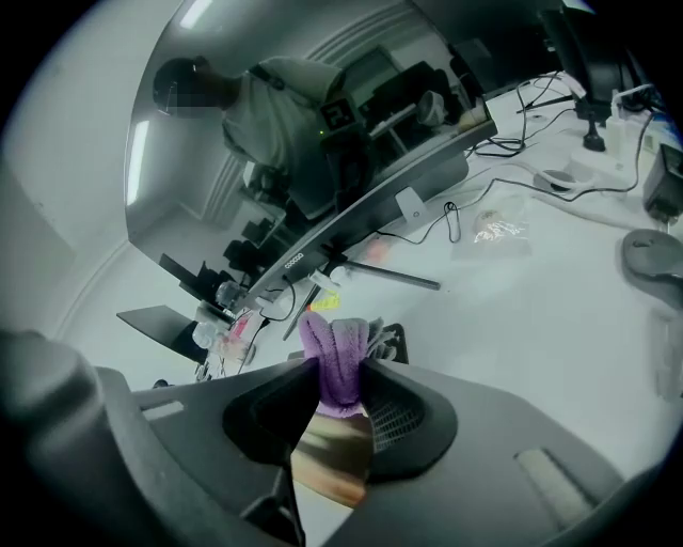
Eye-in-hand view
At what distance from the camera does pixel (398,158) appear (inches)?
5.5
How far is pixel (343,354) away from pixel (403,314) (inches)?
4.4
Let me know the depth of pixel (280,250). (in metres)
0.234
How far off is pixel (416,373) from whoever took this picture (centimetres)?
7.6
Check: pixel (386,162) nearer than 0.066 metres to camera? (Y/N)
N
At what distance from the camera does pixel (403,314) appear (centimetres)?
18.5
